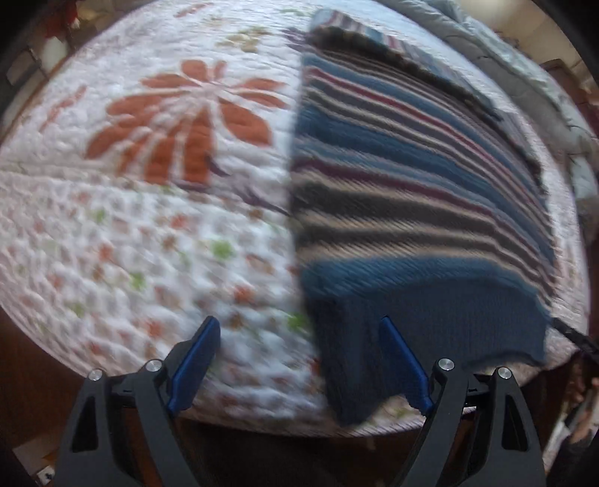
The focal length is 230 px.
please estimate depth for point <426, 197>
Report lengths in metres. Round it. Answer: 0.18 metres
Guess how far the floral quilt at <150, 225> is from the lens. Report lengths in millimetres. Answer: 135 millimetres
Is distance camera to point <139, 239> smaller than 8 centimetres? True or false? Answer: False
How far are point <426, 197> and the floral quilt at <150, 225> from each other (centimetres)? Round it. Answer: 22 centimetres
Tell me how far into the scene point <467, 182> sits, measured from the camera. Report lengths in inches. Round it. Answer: 8 inches
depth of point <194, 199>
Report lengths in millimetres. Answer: 144 millimetres
